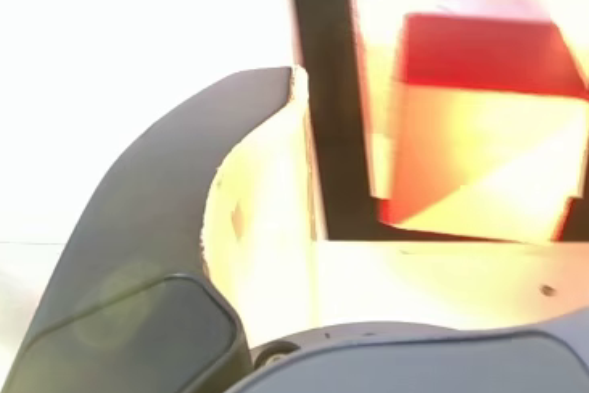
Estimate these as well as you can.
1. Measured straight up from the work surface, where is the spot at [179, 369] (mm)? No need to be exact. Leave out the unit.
121
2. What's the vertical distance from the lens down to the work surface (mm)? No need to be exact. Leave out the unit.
160
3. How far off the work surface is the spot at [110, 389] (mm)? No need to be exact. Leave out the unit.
124
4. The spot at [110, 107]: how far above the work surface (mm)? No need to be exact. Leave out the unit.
0
